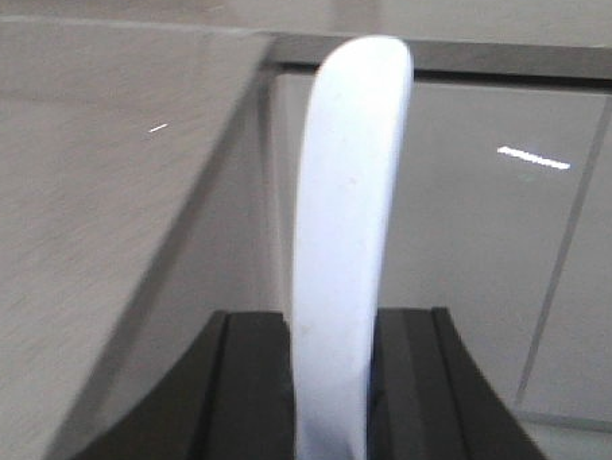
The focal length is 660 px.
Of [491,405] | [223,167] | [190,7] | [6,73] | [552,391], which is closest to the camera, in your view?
[491,405]

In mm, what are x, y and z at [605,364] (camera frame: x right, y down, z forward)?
(489, 219, 1091)

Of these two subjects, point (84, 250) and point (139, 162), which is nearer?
point (84, 250)

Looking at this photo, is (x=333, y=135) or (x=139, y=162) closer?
(x=333, y=135)

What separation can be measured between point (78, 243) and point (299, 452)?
469mm

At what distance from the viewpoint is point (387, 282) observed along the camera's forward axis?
1.030 metres

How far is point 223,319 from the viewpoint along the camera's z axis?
113 mm

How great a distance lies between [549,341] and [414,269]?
262 mm

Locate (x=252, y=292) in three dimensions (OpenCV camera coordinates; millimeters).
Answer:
(-66, 78, 849)

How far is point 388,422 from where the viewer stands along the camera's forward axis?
0.286 feet

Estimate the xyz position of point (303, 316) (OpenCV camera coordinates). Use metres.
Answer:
(0.000, 0.013, 0.103)

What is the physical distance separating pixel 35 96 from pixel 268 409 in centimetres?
69.3

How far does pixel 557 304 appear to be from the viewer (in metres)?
1.021

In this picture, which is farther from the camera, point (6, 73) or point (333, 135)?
point (6, 73)

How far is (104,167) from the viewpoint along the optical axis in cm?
60.7

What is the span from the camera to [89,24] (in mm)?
827

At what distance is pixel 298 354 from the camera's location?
4.00 inches

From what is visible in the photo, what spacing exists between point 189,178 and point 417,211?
44.0 cm

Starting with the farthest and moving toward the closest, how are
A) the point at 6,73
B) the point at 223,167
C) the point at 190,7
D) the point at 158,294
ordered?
the point at 190,7 → the point at 6,73 → the point at 223,167 → the point at 158,294

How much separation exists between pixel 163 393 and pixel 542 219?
902 mm

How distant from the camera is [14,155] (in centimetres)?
62.8

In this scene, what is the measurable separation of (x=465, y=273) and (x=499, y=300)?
0.250ft

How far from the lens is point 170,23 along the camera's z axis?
823 mm
